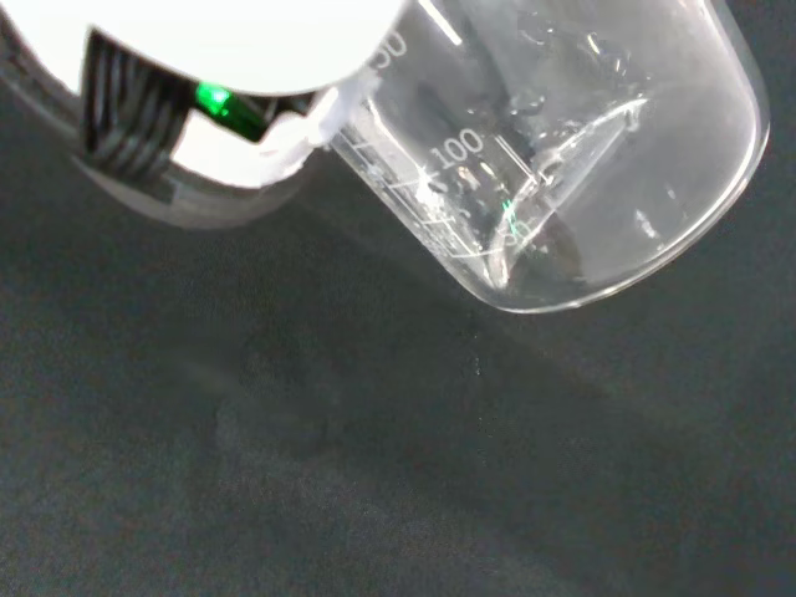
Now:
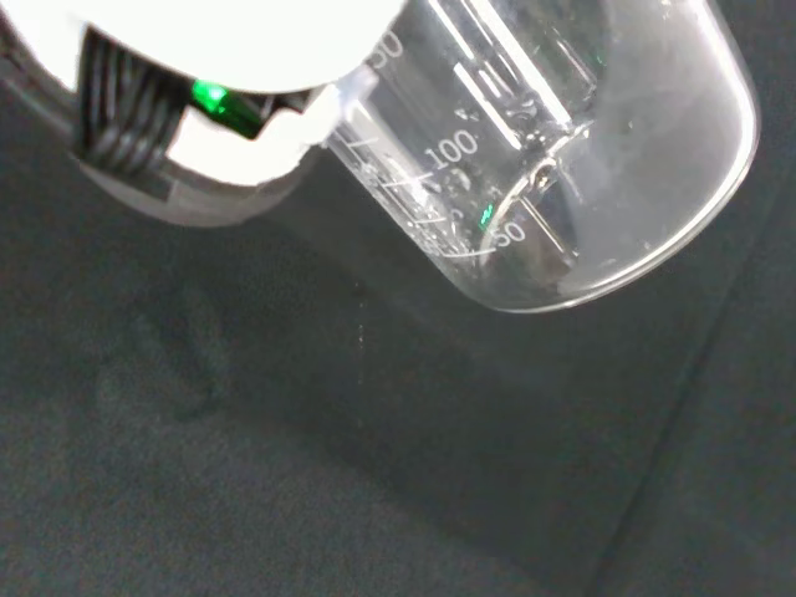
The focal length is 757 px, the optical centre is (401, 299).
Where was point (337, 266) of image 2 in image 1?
[446, 297]
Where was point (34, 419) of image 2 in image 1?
[157, 456]
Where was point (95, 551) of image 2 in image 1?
[217, 595]
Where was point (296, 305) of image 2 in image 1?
[406, 338]
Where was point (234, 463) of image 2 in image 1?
[353, 504]
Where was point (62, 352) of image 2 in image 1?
[183, 390]
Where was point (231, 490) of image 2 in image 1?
[352, 534]
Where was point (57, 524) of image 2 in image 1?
[180, 565]
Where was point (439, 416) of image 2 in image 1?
[572, 455]
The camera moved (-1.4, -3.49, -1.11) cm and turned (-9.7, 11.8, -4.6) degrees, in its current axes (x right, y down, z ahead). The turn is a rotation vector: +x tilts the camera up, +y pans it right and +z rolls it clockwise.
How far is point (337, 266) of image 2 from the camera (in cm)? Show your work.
In image 1: (446, 297)
Lens distortion: small
Corrected for the turn = (446, 297) rotated by (9.7, -11.8, 4.6) degrees = (294, 164)
Parallax in y = 164 - 266 = -102 px
Pixels from centre = 164 - 299 = -135 px
Depth = (focal length × move down - pixels from centre × move ahead) / parallax = (757 × (-3.49) - (-135) × (-1.11)) / (-102) = (-2641.93 - 149.85) / (-102) = -2791.78 / (-102) = 27.4 cm
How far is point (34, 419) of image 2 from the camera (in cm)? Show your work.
In image 1: (157, 456)
Lens distortion: small
Corrected for the turn = (157, 456) rotated by (9.7, -11.8, 4.6) degrees = (-31, 306)
Parallax in y = 306 - 419 = -113 px
Pixels from centre = 306 - 299 = 7 px
Depth = (focal length × move down - pixels from centre × move ahead) / parallax = (757 × (-3.49) - 7 × (-1.11)) / (-113) = (-2641.93 - (-7.77)) / (-113) = -2634.16 / (-113) = 23.3 cm
